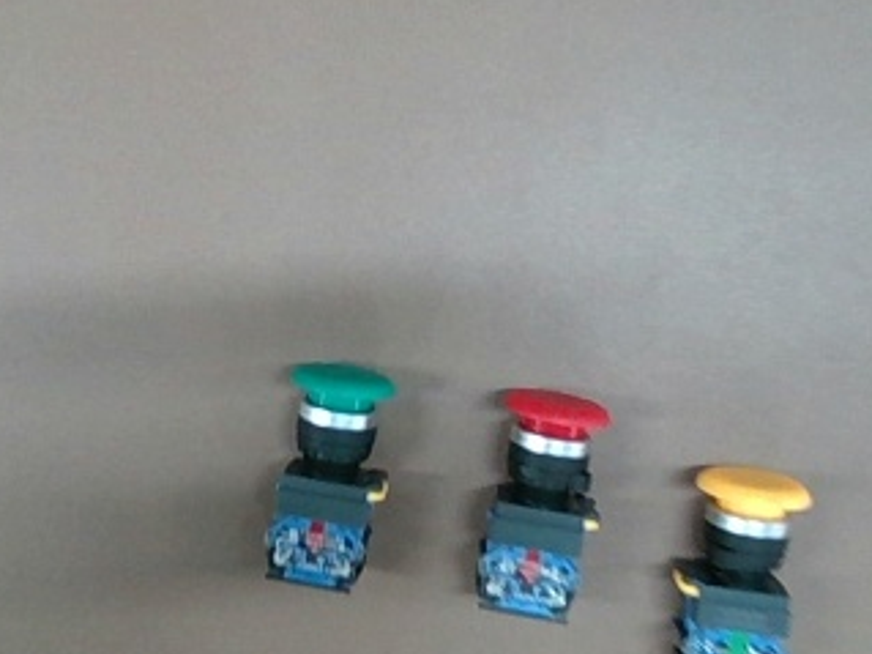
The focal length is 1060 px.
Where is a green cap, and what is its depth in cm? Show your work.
Pixel: (348, 389)
Edges: (299, 387), (394, 387)
Size in pixels = 394 - 299 = 95 px
Actual size ≈ 3.4 cm
Distance from the camera = focal length * actual size / size in pixels = 1060 * 3.4 / 95 = 37.9 cm
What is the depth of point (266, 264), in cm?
40.2
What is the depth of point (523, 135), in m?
0.391
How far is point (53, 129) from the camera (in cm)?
40.6
